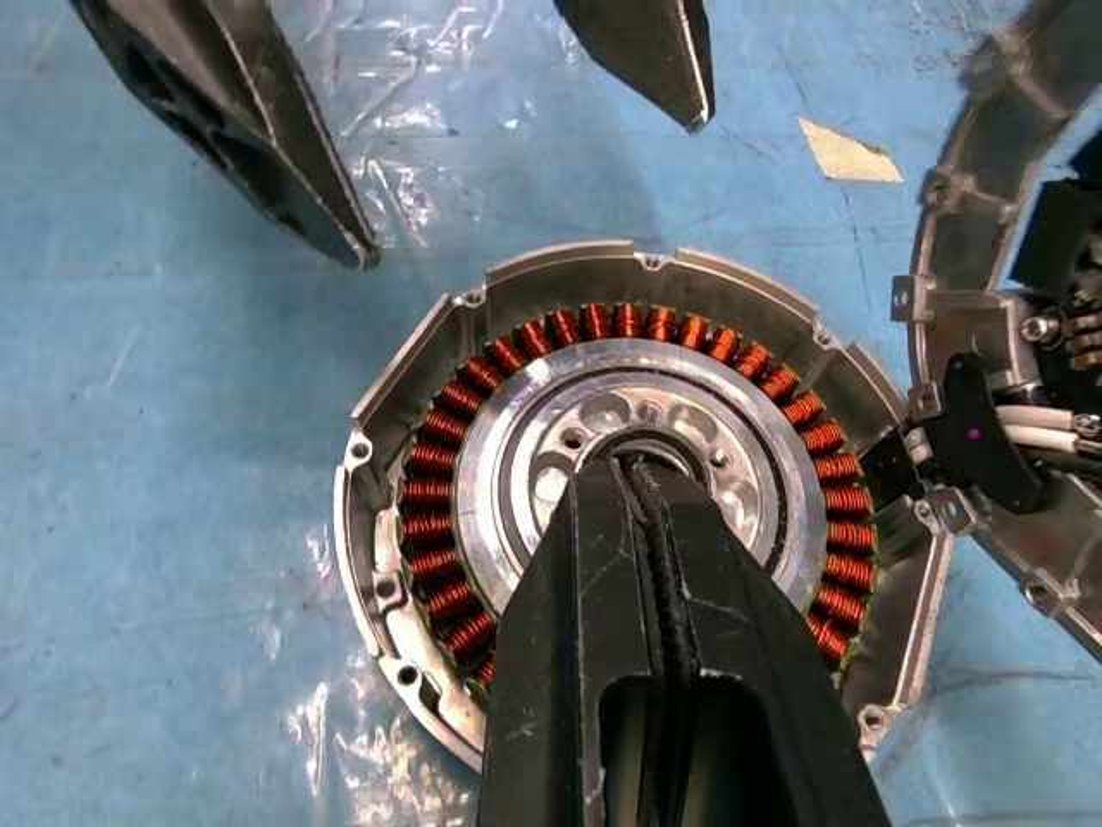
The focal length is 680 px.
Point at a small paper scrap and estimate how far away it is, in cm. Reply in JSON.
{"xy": [844, 152], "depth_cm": 18.8}
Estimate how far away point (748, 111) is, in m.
0.192
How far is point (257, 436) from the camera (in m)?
0.128
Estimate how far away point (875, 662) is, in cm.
9.7
